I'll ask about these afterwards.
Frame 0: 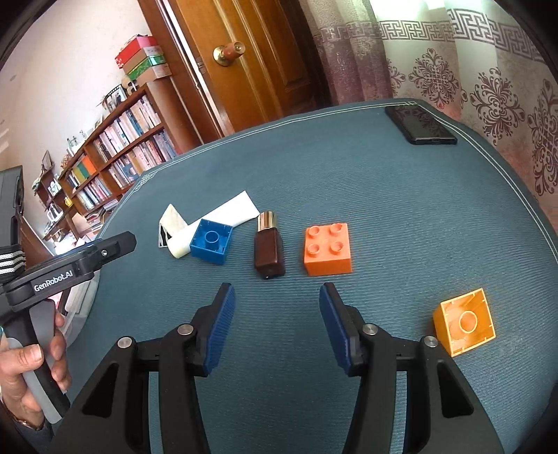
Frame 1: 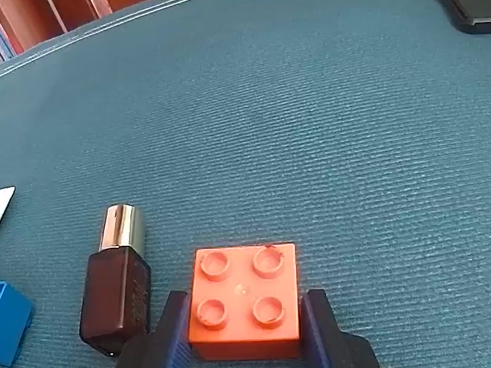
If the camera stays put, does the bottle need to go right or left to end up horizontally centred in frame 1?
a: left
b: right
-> b
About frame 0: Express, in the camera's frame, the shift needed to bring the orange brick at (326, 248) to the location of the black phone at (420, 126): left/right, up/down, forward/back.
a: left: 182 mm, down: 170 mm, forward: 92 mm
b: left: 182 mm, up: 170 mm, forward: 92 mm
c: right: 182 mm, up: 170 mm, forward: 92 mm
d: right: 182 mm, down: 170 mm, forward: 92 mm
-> c
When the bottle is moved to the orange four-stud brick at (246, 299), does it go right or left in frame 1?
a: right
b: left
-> a
